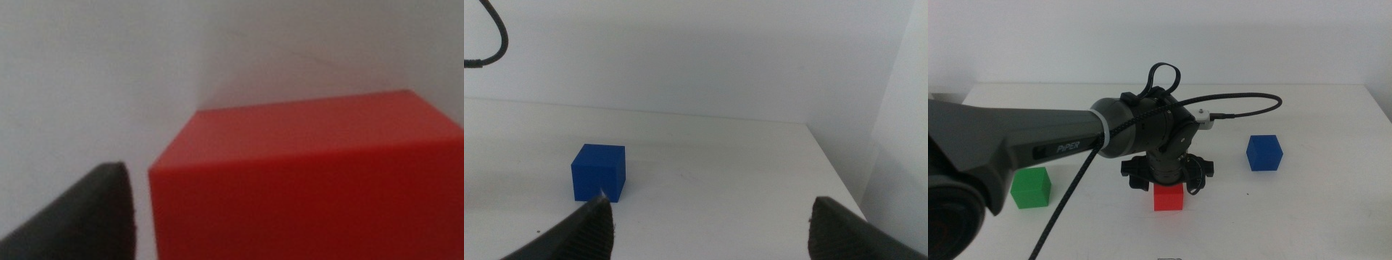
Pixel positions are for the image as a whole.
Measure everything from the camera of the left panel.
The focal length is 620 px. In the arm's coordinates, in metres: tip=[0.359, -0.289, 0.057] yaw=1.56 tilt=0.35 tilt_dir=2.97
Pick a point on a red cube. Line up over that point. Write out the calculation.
Red cube: at (311, 204)
Going straight down, the gripper lands at: (331, 198)
Offset right in the picture ≈ -0.004 m
Offset up in the picture ≈ 0.004 m
Picture right, in the arm's axes = (cos(yaw), sin(yaw)) = (cos(1.56), sin(1.56)) = (0.011, 1.000)
Picture up, in the arm's axes = (-sin(yaw), cos(yaw)) = (-1.000, 0.011)
Move = offset right × picture right + offset up × picture up = -0.004 × (0.011, 1.000) + 0.004 × (-1.000, 0.011) = (-0.004, -0.004) m
Target = tip + move = (0.359, -0.289) + (-0.004, -0.004) = (0.355, -0.293) m
Distance to move = √((-0.004)² + (-0.004)²) = 0.006 m
Lined up before moving (within 0.02 m)? 0.006 < 0.02, so yes
